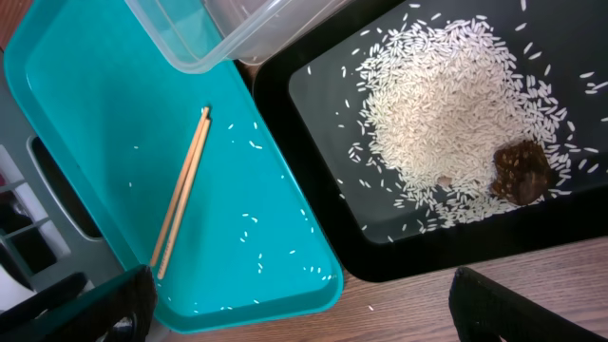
offset from gripper axis to the chopstick located at 203,110	Left by 0.09 m, up by 0.00 m
offset from gripper axis to the teal tray located at 106,100	Left by 0.22 m, up by 0.00 m
the black tray located at 562,221 horizontal side vs hand	Right
